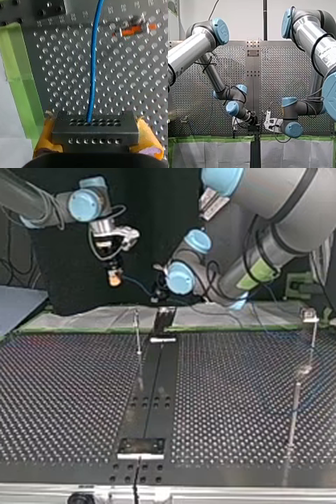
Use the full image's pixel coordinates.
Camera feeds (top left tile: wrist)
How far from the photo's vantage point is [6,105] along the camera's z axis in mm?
472

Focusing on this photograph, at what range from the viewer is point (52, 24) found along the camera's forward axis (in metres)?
0.404

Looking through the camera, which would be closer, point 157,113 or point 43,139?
point 43,139

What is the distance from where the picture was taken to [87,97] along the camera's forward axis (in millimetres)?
426

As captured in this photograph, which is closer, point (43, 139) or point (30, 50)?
point (43, 139)

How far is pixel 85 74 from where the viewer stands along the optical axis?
1.362ft

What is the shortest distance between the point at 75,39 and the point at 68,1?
0.195 ft

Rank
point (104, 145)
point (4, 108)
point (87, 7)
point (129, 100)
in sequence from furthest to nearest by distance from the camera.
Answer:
1. point (4, 108)
2. point (129, 100)
3. point (87, 7)
4. point (104, 145)

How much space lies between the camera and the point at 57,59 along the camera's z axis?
41.9cm

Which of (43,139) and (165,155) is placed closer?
(43,139)

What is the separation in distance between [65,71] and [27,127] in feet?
0.462

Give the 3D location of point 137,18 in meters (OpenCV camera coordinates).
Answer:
(0.081, -0.099, 0.371)

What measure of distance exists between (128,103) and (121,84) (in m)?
0.035

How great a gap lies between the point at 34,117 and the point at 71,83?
0.104 metres

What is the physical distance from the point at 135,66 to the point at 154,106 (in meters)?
0.076

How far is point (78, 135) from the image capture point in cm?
11.3

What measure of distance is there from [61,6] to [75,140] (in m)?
0.313

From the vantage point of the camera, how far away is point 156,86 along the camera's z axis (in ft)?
1.285

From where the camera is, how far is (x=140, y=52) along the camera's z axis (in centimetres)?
38.3

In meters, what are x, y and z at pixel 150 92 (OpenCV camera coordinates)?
(0.110, 0.015, 0.397)

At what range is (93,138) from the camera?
0.370ft

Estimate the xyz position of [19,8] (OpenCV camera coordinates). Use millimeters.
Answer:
(-106, -124, 410)

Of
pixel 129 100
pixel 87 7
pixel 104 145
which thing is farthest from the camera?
pixel 129 100
